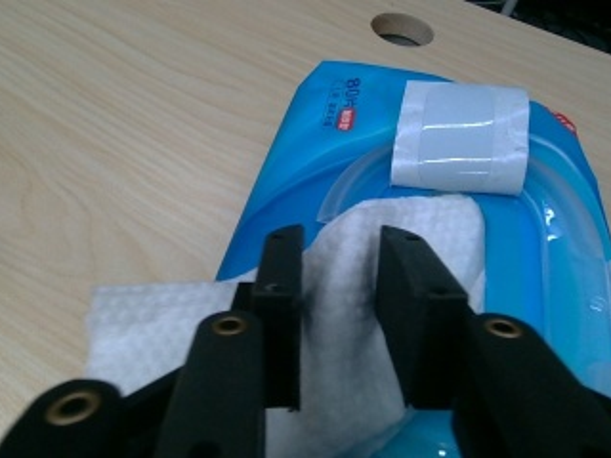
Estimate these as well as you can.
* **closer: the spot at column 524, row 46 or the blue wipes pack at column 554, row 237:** The blue wipes pack at column 554, row 237
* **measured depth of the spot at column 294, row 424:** 8 centimetres
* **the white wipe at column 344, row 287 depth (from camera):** 9 centimetres
